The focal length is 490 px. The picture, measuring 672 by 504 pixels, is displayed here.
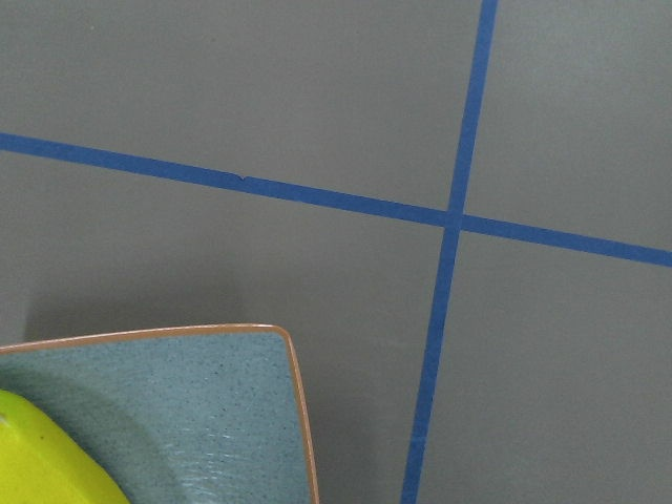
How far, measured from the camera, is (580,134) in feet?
1.037

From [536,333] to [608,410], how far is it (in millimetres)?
71

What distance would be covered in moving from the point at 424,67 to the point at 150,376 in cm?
24.0

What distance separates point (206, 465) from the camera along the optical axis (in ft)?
0.836

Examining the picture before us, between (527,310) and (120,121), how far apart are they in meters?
0.278

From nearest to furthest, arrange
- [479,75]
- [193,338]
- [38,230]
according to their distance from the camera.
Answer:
[193,338] < [38,230] < [479,75]

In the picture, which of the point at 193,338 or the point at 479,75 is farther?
the point at 479,75

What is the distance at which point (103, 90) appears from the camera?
29.0 centimetres

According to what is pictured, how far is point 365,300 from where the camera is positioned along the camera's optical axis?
0.994ft

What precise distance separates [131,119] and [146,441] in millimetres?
184

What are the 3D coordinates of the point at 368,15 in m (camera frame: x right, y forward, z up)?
(0.020, 0.304, 0.149)

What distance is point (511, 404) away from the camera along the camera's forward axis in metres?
0.311

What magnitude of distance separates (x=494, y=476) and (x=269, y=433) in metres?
0.158

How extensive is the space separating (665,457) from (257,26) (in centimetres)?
38.2

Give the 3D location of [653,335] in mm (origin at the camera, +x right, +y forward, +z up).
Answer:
(209, 320, -54)

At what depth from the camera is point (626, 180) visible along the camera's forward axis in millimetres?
319

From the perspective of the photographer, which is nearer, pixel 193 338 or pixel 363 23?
pixel 193 338

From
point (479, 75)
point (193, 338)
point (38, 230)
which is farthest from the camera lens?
point (479, 75)

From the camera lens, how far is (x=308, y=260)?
0.300 metres

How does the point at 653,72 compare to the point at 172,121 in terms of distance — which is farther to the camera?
the point at 653,72

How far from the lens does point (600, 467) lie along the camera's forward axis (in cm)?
31.6

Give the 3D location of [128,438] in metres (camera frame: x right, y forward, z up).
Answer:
(-0.108, 0.254, -0.096)

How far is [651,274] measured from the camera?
320 millimetres
